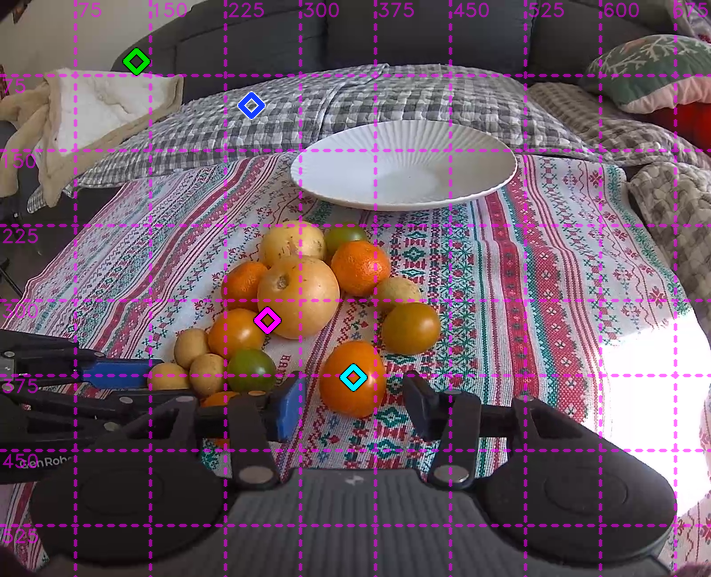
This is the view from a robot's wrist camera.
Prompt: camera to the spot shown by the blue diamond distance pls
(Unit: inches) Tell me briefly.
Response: It's roughly 18.0 inches from the lens.

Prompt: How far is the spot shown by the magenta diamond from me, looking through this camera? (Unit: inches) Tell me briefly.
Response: Roughly 7.4 inches from the viewpoint.

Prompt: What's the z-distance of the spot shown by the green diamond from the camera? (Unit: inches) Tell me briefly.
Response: Roughly 34.6 inches from the viewpoint.

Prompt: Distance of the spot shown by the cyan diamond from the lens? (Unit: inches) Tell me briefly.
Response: Depth: 5.8 inches.

